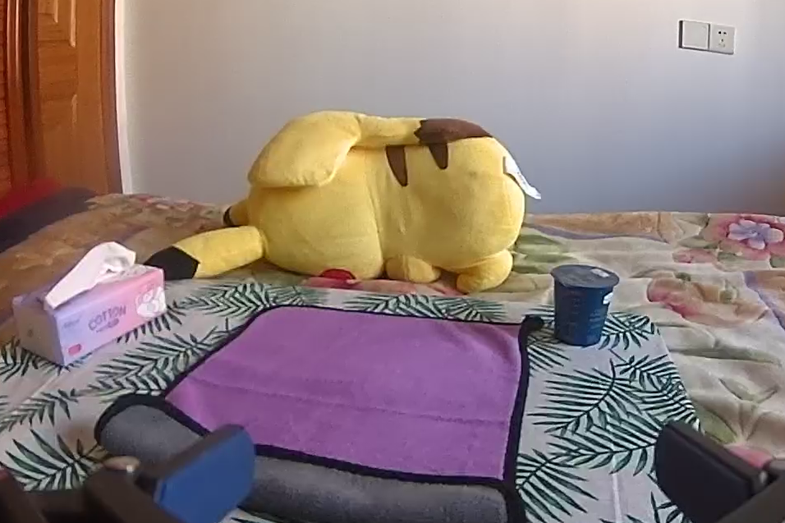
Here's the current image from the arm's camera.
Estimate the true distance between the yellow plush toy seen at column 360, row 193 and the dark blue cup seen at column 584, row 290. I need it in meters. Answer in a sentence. Measured point to point, the yellow plush toy seen at column 360, row 193 and the dark blue cup seen at column 584, row 290 are 0.335 m apart.
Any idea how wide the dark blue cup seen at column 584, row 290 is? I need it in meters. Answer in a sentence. The width across the dark blue cup seen at column 584, row 290 works out to 0.052 m.
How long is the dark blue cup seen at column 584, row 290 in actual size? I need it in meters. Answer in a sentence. The estimated length of the dark blue cup seen at column 584, row 290 is 0.078 m.
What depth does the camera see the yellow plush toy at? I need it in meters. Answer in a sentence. The yellow plush toy appears at a camera distance of 0.752 m.
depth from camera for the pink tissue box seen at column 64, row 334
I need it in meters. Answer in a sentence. The pink tissue box seen at column 64, row 334 appears at a camera distance of 0.461 m.
